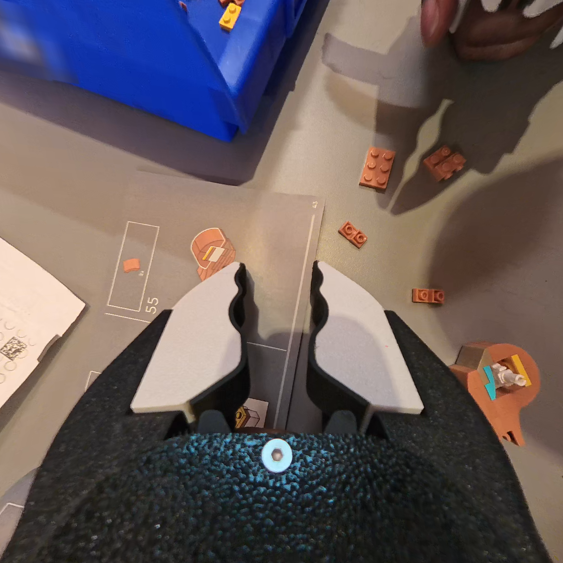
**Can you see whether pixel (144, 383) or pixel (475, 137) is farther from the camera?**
In this photo, of pixel (144, 383) and pixel (475, 137), the more distant one is pixel (475, 137).

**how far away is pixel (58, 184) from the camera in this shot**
Pixel (58, 184) is at a depth of 16.9 centimetres.

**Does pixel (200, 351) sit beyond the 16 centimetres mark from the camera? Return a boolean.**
false

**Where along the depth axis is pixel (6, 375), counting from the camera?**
The distance from the camera to pixel (6, 375) is 14.7 centimetres.

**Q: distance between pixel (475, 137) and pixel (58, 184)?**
The vector from pixel (475, 137) to pixel (58, 184) has a length of 27.1 centimetres.

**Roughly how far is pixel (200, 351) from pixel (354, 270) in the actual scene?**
Taking depth into account, pixel (200, 351) and pixel (354, 270) are 10.7 centimetres apart.

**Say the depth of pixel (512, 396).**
Seen from the camera, pixel (512, 396) lies at a depth of 12.4 centimetres.

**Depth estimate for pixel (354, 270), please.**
The depth of pixel (354, 270) is 15.3 centimetres.

